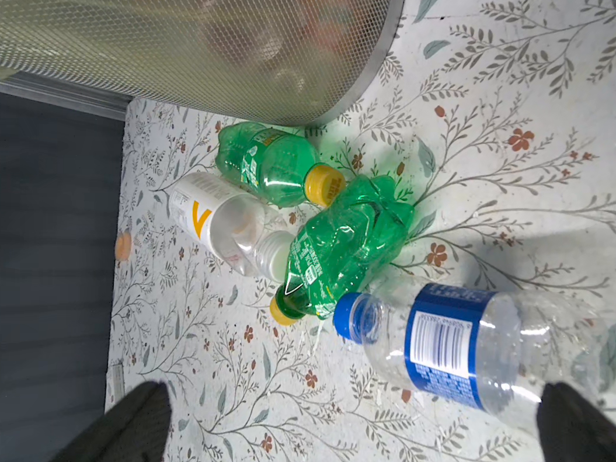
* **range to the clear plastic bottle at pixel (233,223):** 0.361m
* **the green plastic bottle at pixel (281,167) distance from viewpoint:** 0.325m
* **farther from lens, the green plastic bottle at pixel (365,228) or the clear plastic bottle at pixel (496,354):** the green plastic bottle
